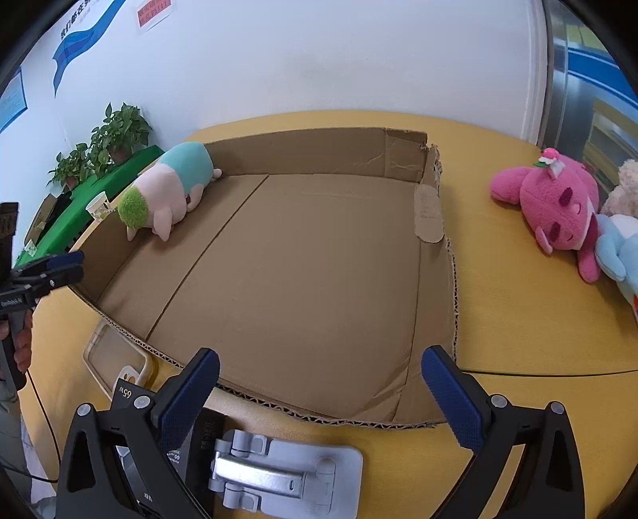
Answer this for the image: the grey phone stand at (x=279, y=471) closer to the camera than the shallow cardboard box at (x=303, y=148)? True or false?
True
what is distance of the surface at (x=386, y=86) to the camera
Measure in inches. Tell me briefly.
The surface at (x=386, y=86) appears at a camera distance of 23.0 in.
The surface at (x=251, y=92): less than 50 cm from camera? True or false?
False
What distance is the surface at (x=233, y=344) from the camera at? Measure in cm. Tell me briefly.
The surface at (x=233, y=344) sits 20.4 cm from the camera.
